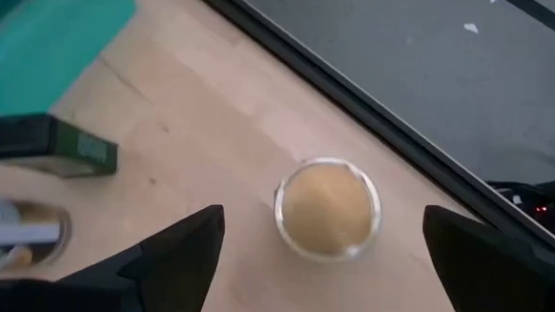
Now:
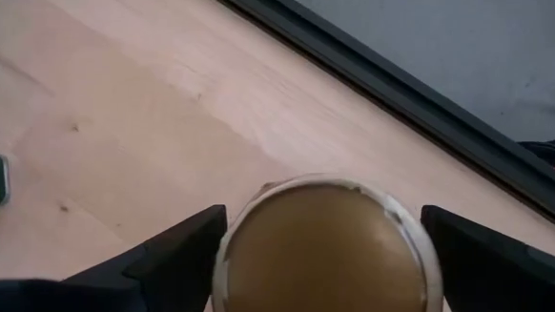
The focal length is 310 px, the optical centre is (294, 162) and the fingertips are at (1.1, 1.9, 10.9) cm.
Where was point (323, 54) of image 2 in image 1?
[343, 101]
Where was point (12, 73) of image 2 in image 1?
[128, 88]
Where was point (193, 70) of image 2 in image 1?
[249, 98]
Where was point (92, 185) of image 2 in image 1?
[173, 168]
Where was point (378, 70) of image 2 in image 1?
[383, 118]
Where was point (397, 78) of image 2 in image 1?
[397, 127]
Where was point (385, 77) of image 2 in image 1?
[389, 124]
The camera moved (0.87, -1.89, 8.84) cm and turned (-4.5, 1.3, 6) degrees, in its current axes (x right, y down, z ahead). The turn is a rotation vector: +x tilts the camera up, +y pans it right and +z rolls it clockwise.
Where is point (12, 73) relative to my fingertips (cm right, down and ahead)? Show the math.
Match in image 1: (128, 88)
Lens distortion: small
With the camera's turn undone = (128, 88) rotated by (4.5, -1.3, -6) degrees = (107, 80)
Shift in x = 107 - 12 = 95 px
Pixels from centre = 107 - 294 = -187 px
Depth = (focal length * move right - pixels from centre * move ahead) / shift = (310 * 0.87 - (-187) * 8.84) / 95 = (269.7 - (-1653.08)) / 95 = 1922.78 / 95 = 20.2 cm
Right of the camera ~ -18.7 cm
Down from the camera ~ -5.8 cm
Offset = (right, down, depth) - fingertips = (-18.7, -5.8, 20.2) - (1.1, 1.9, 10.9) = (-19.8, -7.7, 9.3) cm
Between the fingers? no
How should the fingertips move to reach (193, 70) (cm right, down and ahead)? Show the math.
Match in image 1: (249, 98)
Lens distortion: small
With the camera's turn undone = (249, 98) rotated by (4.5, -1.3, -6) degrees = (233, 77)
Shift in x = 233 - 193 = 40 px
Pixels from centre = 233 - 294 = -61 px
Depth = (focal length * move right - pixels from centre * move ahead) / shift = (310 * 0.87 - (-61) * 8.84) / 40 = (269.7 - (-539.24)) / 40 = 808.94 / 40 = 20.2 cm
Right of the camera ~ -6.7 cm
Down from the camera ~ -6.1 cm
Offset = (right, down, depth) - fingertips = (-6.7, -6.1, 20.2) - (1.1, 1.9, 10.9) = (-7.8, -8.0, 9.3) cm
Between the fingers? no
